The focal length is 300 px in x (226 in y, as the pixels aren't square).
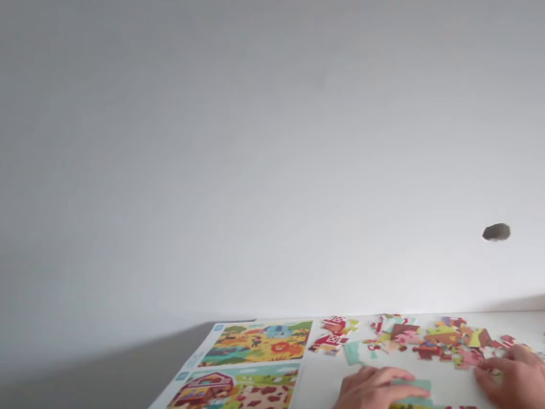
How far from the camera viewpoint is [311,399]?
1.107 ft

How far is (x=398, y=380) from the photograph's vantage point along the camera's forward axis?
1.040ft

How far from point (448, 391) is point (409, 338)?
123 mm

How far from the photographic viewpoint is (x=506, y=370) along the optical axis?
235mm

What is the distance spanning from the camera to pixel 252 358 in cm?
45.8

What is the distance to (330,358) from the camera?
1.339 feet

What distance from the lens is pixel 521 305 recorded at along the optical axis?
39.1cm

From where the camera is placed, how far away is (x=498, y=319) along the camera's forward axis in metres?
0.388

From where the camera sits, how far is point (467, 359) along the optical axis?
321mm

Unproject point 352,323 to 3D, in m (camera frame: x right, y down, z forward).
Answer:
(0.126, 0.276, 0.487)

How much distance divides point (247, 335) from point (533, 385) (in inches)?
17.52

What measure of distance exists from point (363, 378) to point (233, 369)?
0.676ft

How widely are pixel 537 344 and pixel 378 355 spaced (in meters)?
0.253

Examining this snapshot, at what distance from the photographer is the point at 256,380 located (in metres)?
0.404

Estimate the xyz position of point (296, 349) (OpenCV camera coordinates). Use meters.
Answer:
(0.026, 0.300, 0.452)

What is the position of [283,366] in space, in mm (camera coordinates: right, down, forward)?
(6, 310, 418)
